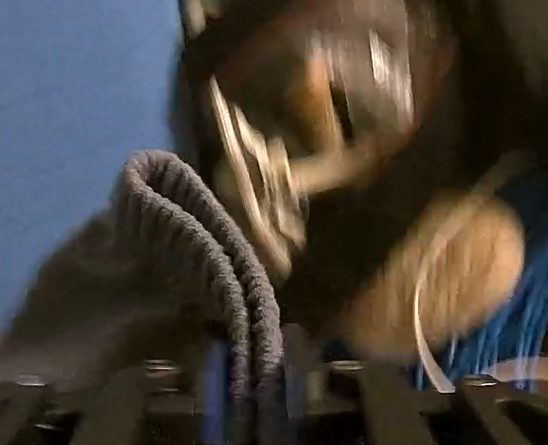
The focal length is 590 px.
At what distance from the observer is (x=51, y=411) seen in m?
0.086

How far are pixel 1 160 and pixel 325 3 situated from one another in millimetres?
226

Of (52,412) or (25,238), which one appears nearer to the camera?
(52,412)

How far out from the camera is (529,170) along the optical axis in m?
0.347

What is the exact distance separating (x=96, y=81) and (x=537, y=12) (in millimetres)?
298

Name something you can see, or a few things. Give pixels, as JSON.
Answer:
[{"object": "grey garment", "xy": [173, 239]}]

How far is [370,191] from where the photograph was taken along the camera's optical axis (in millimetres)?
356

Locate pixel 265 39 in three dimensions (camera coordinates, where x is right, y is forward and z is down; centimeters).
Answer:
(-0.5, 37.6, -11.9)

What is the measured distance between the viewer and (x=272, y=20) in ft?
1.213

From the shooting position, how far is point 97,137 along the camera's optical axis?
13.97 inches

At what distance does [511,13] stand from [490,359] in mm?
220

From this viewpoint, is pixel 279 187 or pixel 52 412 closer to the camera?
pixel 52 412

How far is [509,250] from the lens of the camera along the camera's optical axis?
333 mm

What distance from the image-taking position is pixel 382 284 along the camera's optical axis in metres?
0.345

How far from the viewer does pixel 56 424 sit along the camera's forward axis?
0.084m

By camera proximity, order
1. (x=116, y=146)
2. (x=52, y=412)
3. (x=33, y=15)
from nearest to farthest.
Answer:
1. (x=52, y=412)
2. (x=33, y=15)
3. (x=116, y=146)

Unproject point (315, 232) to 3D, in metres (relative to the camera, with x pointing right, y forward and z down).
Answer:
(0.025, 0.362, 0.006)

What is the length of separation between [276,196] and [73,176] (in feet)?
0.419
